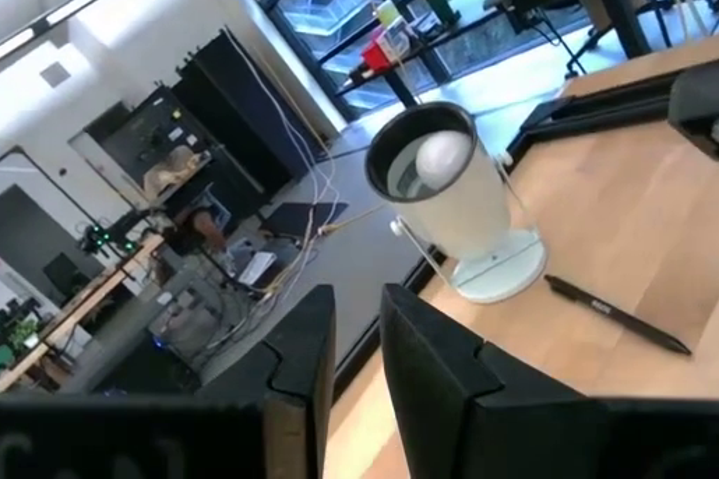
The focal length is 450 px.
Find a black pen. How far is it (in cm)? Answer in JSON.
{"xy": [613, 312], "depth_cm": 36.4}
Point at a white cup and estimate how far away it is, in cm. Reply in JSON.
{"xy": [453, 201], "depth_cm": 40.3}
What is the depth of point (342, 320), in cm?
241.4
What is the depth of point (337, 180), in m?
4.332
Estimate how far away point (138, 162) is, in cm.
311.7
